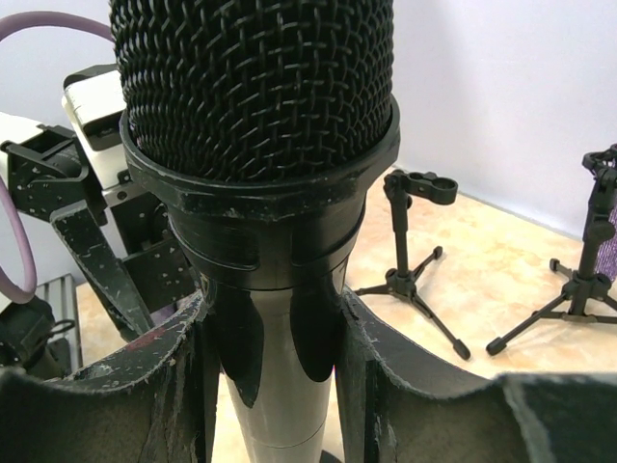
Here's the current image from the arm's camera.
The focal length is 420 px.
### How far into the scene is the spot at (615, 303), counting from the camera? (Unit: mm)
Around 457 mm.

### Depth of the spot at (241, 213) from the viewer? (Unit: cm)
I'd estimate 7.1 cm.

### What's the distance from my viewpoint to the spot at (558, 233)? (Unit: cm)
The camera is 66.6 cm from the spot at (558, 233).

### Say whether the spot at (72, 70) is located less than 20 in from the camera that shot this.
No

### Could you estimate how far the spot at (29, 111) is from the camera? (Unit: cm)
It's about 66.4 cm away.

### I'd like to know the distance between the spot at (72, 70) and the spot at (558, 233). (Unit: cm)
Roughly 83.0 cm in a straight line.

